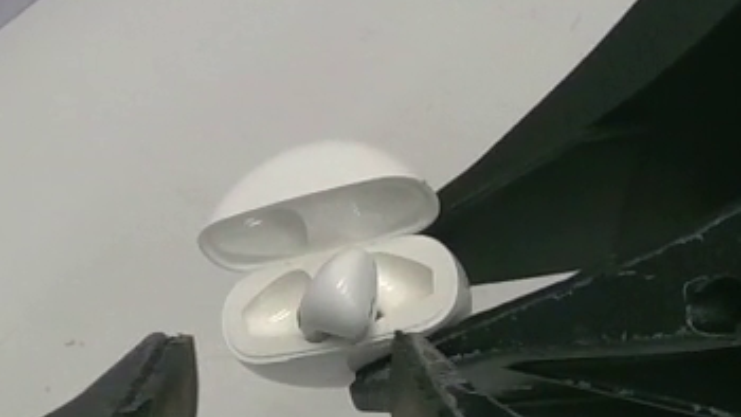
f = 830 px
How far do the fingertips need to slide left or right to match up with the white earbud, in cm? Answer in JSON. Use signs: + is right.
Answer:
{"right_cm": 0.9}
How far forward of the tool tip is the white earbud, along the tool axis, in cm? Answer in JSON.
Answer:
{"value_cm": 0.6}
